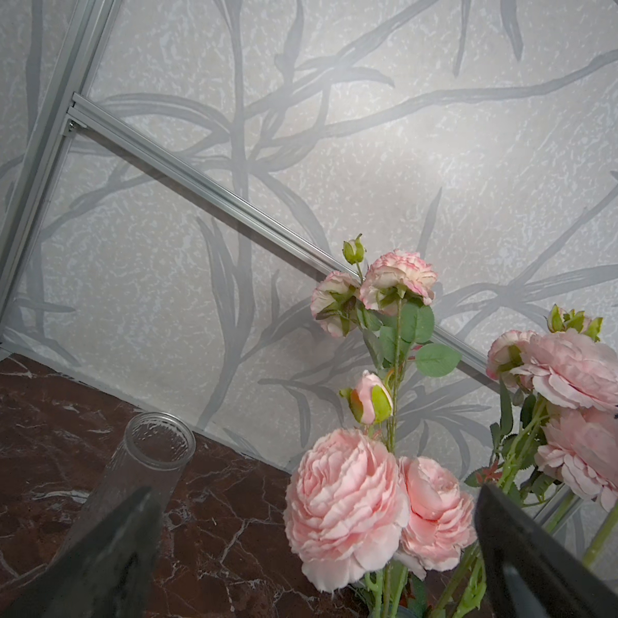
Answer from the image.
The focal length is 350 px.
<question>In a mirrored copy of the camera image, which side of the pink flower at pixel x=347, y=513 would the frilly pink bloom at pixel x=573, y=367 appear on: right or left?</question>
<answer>Left.</answer>
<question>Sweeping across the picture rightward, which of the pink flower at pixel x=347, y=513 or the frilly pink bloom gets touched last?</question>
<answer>The frilly pink bloom.</answer>
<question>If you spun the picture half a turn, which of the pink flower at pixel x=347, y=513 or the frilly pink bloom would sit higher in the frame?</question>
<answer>The pink flower.</answer>
